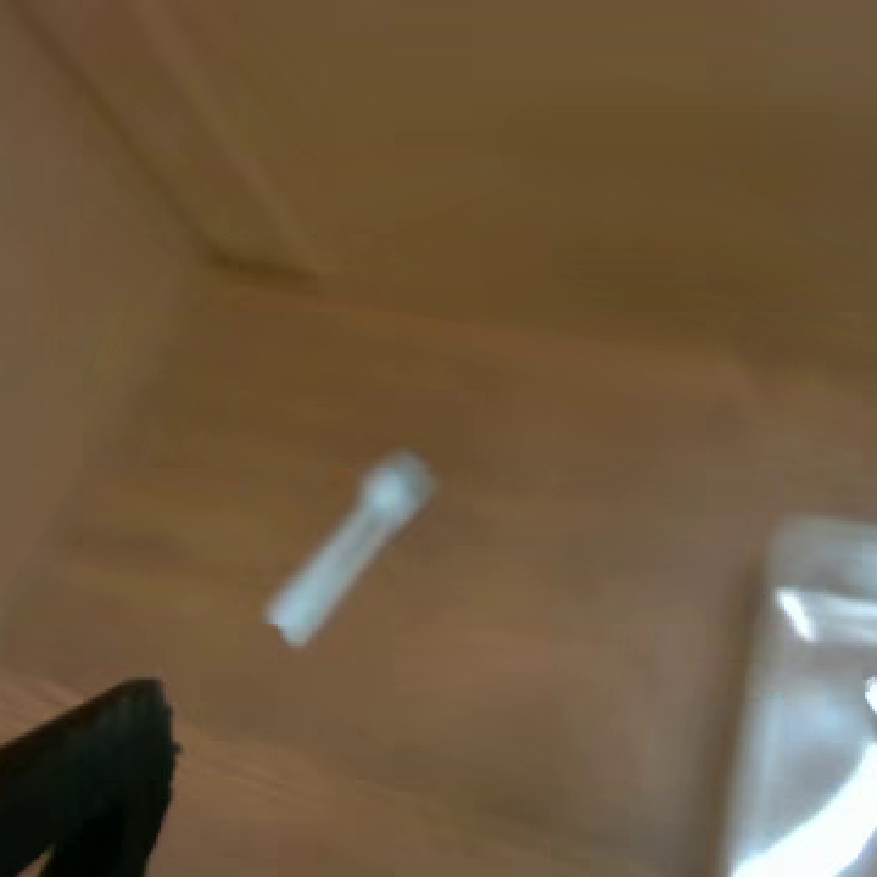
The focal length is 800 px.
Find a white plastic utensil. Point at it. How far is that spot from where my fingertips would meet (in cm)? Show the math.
Where the fingertips would meet: pixel (545, 721), depth ≈ 9.5 cm
White plastic utensil: pixel (395, 488), depth ≈ 60.2 cm
Forward = object depth − fingertip depth = 60.2 − 9.5 = 50.7 cm
Right of the fingertips ≈ -11.8 cm
Down from the fingertips ≈ 0.2 cm
Total distance = √(forward² + right² + down²) = √(50.7² + (-11.8)² + 0.2²) = 52.1 cm
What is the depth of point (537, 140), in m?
0.486
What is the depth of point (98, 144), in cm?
59.3
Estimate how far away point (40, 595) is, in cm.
59.9
